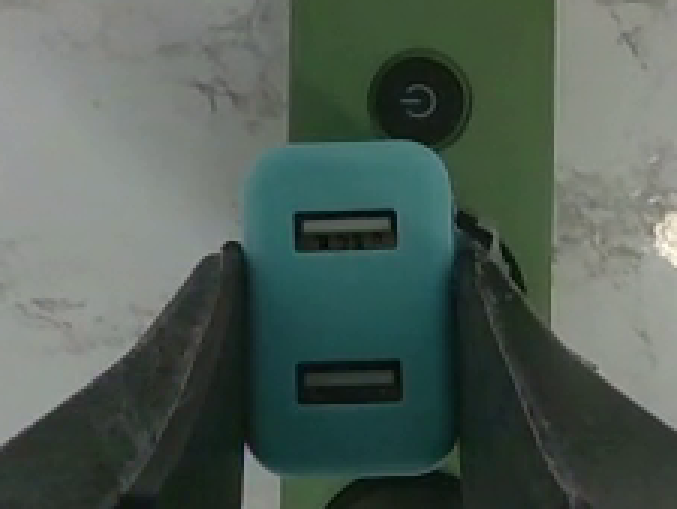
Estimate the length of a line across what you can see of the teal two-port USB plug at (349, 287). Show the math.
True size ≈ 3.9 cm
Edges: (349, 143), (349, 474)
Size in pixels = 474 − 143 = 331 px
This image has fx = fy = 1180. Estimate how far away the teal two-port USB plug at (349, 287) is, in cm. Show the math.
Depth = focal length × true size / size in pixels = 1180 × 3.9 / 331 = 13.9 cm
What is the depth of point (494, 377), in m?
0.11
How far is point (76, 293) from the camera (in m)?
0.23
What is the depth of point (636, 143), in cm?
22.6
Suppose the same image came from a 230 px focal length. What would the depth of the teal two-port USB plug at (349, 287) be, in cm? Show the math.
Depth = focal length × true size / size in pixels = 230 × 3.9 / 331 = 2.7 cm
